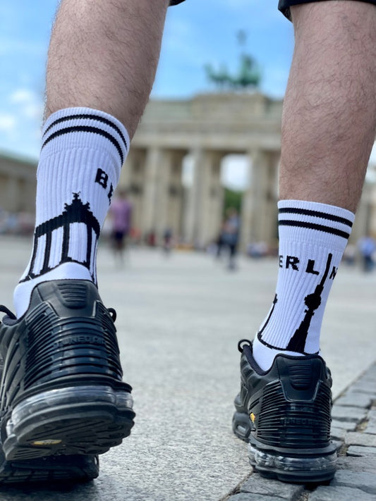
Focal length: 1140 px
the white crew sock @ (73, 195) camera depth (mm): 1056
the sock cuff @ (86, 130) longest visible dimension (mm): 80
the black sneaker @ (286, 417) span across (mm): 96
